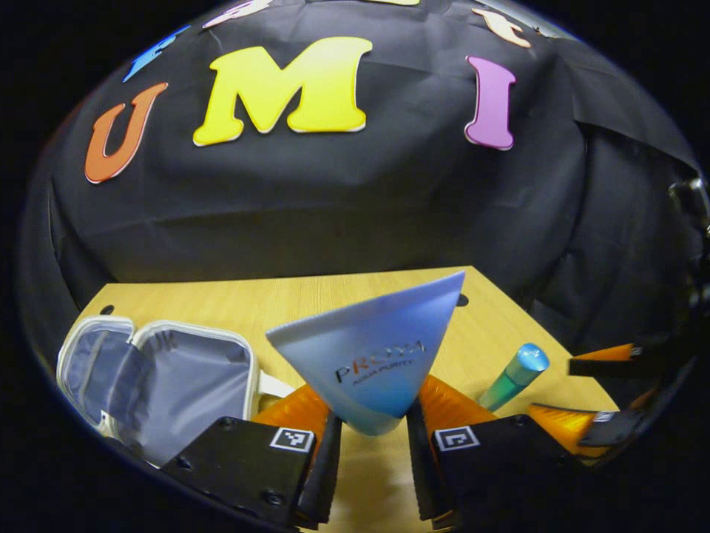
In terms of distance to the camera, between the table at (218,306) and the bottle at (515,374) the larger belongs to the table.
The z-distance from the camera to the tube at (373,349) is 6.7 cm.
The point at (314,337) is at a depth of 6.2 cm.
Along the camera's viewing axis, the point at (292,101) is 32.3 cm out.
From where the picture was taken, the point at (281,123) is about 34.2 cm away.
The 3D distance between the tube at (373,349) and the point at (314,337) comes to 1.9 cm.
